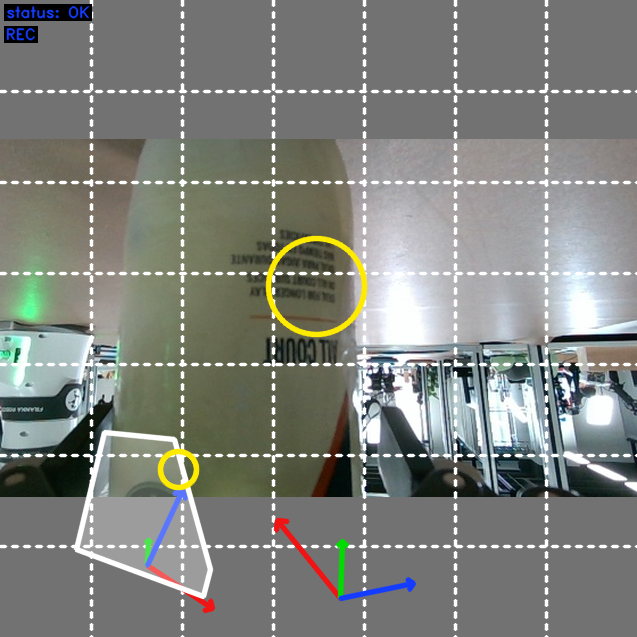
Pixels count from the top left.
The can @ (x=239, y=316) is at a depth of 0.107 meters.
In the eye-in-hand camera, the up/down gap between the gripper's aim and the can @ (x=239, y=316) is 0.054 meters up.
